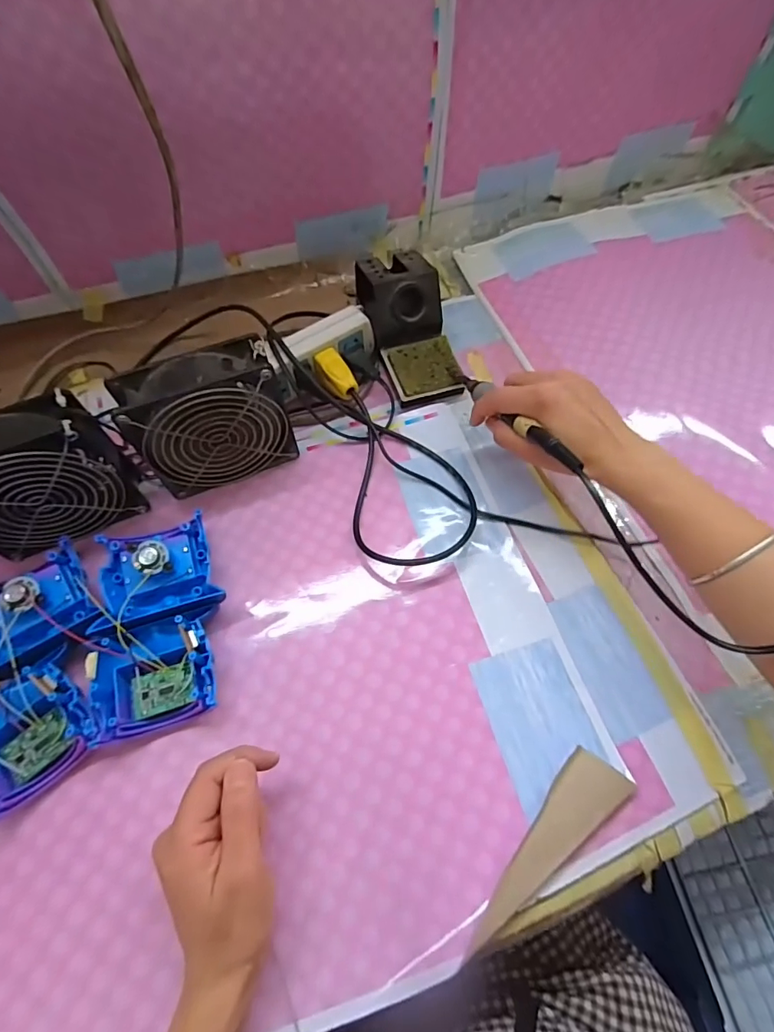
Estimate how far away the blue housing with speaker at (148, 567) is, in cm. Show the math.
Endpoints: (87, 631), (225, 594)
True size ≈ 11.4 cm
Size in the image = √((225 − 87)² + (631 − 594)²) = 143 px
Focal length ≈ 480 px
Depth = focal length × true size / size in the image = 480 × 11.4 / 143 = 38.3 cm
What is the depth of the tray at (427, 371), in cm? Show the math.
Endpoints: (391, 380), (457, 362)
True size ≈ 7.1 cm
Size in the image = √((457 − 391)² + (380 − 362)²) = 68 px
Depth = focal length × true size / size in the image = 480 × 7.1 / 68 = 50.1 cm
